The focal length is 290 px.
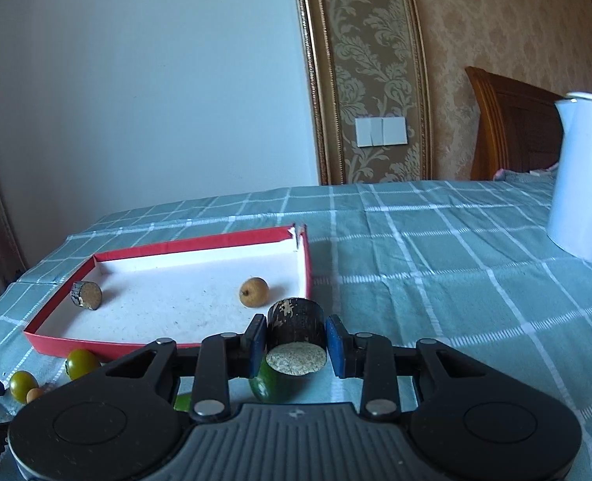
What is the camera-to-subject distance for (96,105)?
726 millimetres

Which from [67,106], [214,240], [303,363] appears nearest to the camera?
[303,363]

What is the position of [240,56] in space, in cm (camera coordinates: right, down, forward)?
(-16.6, -56.2, 75.5)

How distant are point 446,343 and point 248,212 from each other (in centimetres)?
43.2

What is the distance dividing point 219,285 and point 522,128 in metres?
1.253

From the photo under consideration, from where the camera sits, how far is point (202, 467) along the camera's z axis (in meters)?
0.037

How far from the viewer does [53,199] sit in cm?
79.8

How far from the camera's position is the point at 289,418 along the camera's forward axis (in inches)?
2.05

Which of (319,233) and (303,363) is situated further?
(319,233)

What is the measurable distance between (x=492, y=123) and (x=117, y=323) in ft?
3.872

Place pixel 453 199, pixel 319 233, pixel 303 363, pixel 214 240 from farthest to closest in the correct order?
pixel 453 199 → pixel 319 233 → pixel 214 240 → pixel 303 363

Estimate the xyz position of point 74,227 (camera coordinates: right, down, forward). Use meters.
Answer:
(-0.820, -0.055, 0.858)

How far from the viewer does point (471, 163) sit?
100.0 centimetres

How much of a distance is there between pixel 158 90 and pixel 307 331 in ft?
3.005

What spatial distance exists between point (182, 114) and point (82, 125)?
37.2 centimetres

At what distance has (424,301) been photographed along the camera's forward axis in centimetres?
26.1

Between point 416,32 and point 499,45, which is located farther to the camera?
point 499,45

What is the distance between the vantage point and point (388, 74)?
0.780 metres

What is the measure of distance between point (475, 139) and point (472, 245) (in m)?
0.895

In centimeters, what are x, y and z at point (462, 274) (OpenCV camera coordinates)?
(18.4, 3.6, 28.5)

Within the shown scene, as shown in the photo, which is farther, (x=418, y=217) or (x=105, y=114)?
(x=105, y=114)

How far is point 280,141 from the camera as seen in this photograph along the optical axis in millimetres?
886

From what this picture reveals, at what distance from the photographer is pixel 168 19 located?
664 mm
